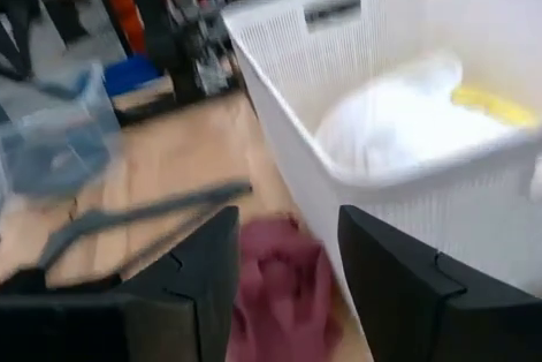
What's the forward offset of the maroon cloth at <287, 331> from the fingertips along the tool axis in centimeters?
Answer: 14.1 cm
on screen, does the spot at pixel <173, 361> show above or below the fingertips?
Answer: Below
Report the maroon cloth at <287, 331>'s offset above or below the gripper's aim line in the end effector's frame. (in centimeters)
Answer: Down: 18.7 cm
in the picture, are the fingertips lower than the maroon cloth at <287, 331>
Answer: No
